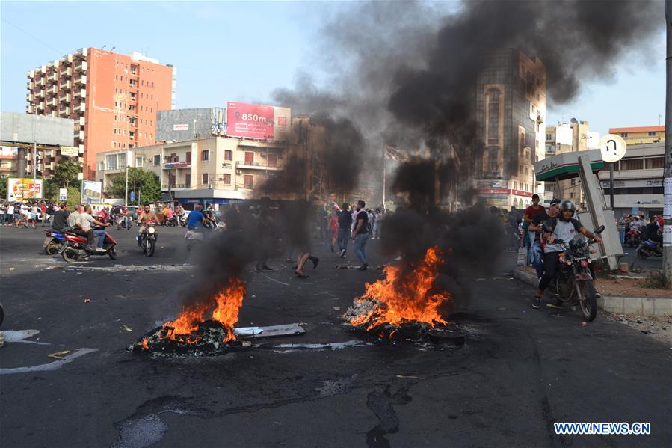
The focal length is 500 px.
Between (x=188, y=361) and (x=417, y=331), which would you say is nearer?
(x=188, y=361)

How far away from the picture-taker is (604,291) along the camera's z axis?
8.09 meters

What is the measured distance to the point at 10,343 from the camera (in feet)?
17.5

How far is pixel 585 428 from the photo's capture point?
11.0 feet

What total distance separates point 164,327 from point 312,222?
3599 mm

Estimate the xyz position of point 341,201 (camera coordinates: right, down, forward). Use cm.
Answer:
(11, -42, 928)

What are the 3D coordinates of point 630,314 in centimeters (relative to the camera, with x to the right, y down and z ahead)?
(428, 131, 719)

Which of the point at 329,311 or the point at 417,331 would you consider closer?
the point at 417,331

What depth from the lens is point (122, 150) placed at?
7306cm

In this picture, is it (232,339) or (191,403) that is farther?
(232,339)

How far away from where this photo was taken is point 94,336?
5594 millimetres

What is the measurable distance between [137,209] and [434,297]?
139ft

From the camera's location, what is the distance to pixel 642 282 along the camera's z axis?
29.0 ft

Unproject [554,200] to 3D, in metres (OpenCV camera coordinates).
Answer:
(4.35, -0.48, 9.88)

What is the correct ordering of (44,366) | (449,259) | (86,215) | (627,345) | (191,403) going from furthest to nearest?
(86,215) > (449,259) > (627,345) > (44,366) > (191,403)

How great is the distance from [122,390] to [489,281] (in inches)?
316

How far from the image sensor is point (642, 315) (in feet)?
23.5

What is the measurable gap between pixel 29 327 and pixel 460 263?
5.71 m

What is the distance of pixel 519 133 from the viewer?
8523 millimetres

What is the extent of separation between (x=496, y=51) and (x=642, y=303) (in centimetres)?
426

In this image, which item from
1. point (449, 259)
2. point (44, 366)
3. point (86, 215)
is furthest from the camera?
point (86, 215)

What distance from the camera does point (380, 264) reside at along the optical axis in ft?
43.5

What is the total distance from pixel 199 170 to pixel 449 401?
5796 cm
